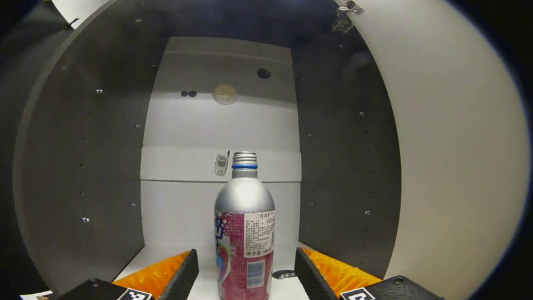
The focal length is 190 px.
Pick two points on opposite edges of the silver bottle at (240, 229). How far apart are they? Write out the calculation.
Physical size ≈ 5.4 cm
Endpoints: (214, 229), (275, 229)
Apparent size = 275 - 214 = 61 px
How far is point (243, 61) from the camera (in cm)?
41.6
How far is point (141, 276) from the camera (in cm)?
9.0
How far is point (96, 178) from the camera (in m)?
0.171
